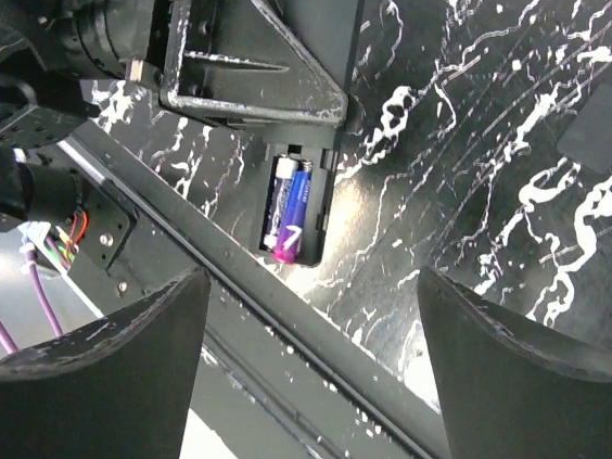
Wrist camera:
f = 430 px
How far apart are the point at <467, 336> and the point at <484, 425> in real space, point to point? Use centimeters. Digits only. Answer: 1.9
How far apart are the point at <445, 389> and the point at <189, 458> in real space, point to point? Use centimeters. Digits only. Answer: 38.7
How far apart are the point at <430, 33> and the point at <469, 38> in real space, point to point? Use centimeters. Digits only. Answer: 3.2
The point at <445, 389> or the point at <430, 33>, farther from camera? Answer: point at <430, 33>
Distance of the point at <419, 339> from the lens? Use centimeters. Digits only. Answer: 34.1
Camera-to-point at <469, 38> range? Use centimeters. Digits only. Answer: 33.3
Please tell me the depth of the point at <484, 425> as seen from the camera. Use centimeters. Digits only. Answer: 9.1
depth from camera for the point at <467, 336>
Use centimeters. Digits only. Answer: 10.0
